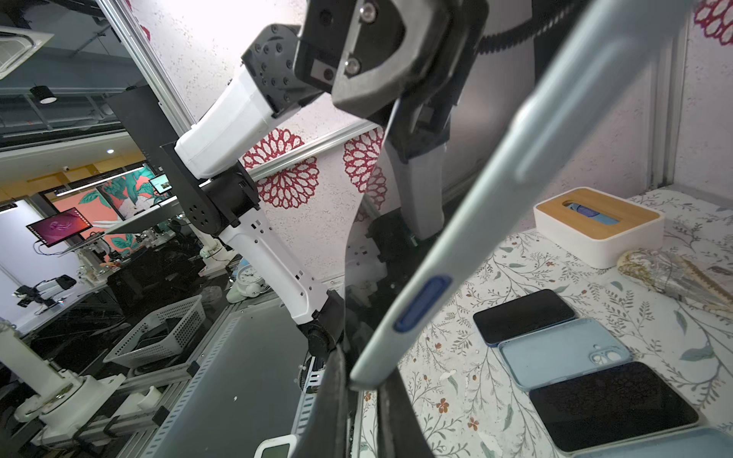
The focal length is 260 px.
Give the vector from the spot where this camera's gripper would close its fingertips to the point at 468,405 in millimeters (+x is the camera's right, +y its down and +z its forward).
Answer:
(151, 198, 276)

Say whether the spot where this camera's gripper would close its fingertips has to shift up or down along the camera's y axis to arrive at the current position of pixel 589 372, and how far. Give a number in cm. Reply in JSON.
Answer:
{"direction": "down", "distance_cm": 13.5}

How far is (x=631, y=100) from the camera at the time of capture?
1.855ft

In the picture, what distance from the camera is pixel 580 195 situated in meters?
0.56

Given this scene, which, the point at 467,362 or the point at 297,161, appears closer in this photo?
the point at 467,362

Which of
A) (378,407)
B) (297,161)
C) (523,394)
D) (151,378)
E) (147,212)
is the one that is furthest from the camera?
(147,212)

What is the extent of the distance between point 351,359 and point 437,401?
0.39 metres

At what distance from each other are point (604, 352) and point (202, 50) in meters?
0.91

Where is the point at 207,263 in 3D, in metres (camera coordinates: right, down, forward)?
(-0.753, 0.185, 1.226)

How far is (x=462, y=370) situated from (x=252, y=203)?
0.42 metres

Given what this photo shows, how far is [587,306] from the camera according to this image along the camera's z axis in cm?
42.1

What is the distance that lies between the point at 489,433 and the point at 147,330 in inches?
57.26

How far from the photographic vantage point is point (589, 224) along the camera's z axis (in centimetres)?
48.3

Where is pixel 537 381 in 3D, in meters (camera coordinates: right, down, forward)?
(0.241, 0.208, 0.356)

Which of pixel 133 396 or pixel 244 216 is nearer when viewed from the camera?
pixel 244 216

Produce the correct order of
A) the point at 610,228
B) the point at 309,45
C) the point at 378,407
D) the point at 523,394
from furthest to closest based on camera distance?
the point at 610,228 > the point at 523,394 > the point at 309,45 > the point at 378,407

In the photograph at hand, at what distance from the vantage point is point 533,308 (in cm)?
44.4

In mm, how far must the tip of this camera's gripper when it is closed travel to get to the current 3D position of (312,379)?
497

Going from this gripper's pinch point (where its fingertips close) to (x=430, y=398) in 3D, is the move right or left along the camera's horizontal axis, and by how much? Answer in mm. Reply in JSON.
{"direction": "right", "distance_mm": 103}

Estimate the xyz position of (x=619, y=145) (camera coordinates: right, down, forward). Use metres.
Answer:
(0.600, -0.171, 0.602)

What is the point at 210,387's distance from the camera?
61.4cm

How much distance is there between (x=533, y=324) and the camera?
42.1 centimetres

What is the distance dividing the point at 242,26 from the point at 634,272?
0.86 m

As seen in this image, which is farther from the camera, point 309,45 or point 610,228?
point 610,228

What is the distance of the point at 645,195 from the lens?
564 mm

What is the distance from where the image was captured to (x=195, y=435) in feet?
1.69

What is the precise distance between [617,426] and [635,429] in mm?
15
